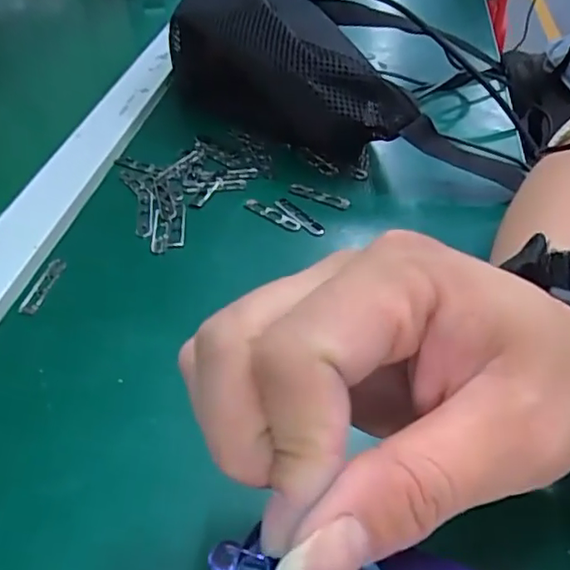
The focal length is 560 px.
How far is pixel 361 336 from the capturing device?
0.120m

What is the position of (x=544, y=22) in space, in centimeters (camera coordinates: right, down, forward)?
(47.3, -47.7, 102.7)

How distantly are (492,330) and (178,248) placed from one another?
0.243 metres

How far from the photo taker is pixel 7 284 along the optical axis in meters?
0.317

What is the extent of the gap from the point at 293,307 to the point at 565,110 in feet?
2.658

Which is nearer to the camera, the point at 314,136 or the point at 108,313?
the point at 108,313

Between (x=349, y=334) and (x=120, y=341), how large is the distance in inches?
7.94

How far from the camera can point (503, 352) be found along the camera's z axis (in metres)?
0.130

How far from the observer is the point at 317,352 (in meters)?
0.116

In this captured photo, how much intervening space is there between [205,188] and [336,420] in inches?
11.54

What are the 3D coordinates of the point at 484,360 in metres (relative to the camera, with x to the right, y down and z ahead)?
(0.046, 0.017, 0.130)

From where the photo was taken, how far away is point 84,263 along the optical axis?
334mm

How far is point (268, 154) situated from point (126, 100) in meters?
0.149

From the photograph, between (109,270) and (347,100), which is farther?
(347,100)

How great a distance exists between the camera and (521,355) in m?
0.129

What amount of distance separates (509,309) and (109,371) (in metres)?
0.205

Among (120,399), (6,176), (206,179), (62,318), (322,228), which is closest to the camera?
(120,399)

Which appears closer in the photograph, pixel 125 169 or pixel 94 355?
pixel 94 355

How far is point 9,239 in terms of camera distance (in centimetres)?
34.7

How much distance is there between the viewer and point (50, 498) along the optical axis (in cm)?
22.5

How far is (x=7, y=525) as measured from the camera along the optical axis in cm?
21.9

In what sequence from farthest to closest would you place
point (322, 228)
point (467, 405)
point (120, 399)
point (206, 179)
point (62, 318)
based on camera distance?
point (206, 179) > point (322, 228) > point (62, 318) > point (120, 399) > point (467, 405)

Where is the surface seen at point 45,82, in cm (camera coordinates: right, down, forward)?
(-35.6, -30.1, 83.5)
